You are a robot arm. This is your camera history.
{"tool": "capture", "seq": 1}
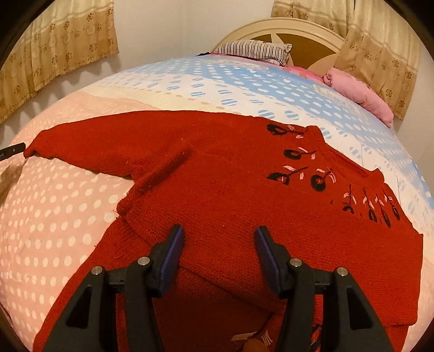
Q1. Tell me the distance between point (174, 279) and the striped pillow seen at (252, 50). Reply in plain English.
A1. It comes to 150.3 cm.

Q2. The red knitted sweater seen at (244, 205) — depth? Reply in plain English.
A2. It's 12.9 cm away.

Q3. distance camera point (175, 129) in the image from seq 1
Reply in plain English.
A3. 19.7 cm.

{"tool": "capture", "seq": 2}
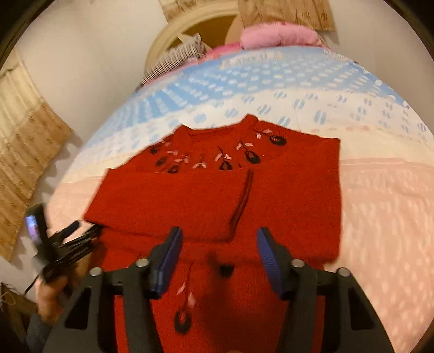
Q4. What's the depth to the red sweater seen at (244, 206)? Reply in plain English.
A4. I'd say 18.2 cm.

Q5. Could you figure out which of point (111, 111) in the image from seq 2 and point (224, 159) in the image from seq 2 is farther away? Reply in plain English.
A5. The farther one is point (111, 111) in the image from seq 2.

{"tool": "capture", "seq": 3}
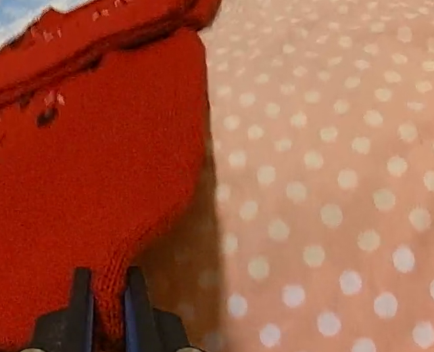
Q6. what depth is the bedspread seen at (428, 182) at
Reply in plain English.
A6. Looks like 17.0 cm.

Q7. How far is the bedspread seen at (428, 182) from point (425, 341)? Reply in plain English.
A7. Close to 7.1 cm.

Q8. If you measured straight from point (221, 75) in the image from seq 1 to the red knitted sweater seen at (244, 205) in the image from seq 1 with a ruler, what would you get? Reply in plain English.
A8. approx 48.6 cm

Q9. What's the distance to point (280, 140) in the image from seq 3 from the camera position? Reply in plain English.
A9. Roughly 22.0 cm from the viewpoint.

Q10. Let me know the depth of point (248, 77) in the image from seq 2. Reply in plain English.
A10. I'd say 44.9 cm.

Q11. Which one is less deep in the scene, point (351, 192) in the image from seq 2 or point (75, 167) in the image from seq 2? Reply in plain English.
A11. Point (351, 192) in the image from seq 2, by the look of it.

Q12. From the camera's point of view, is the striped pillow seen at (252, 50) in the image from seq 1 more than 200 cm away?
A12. No.

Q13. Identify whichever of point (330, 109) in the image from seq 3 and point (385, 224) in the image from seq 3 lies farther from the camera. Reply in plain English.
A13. That's point (330, 109) in the image from seq 3.

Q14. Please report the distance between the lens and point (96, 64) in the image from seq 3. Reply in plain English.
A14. I'd estimate 36.6 cm.

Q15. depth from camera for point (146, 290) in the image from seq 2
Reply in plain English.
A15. I'd say 6.0 cm.

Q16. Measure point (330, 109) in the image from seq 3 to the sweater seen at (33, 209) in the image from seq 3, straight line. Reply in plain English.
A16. I get 19.9 cm.

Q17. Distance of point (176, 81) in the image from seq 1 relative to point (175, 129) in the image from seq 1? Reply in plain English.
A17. Close to 26.1 cm.

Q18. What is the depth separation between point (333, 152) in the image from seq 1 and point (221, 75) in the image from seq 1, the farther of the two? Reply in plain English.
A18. 23.9 cm, approximately.

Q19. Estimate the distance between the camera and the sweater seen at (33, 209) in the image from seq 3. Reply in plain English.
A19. Depth: 25.2 cm.

